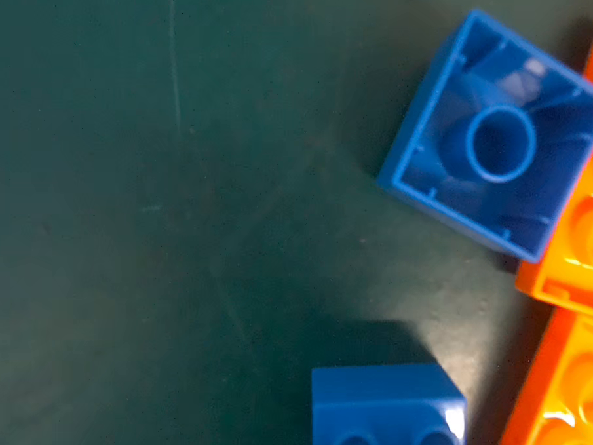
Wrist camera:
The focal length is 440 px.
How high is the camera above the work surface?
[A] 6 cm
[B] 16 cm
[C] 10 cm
[C] 10 cm
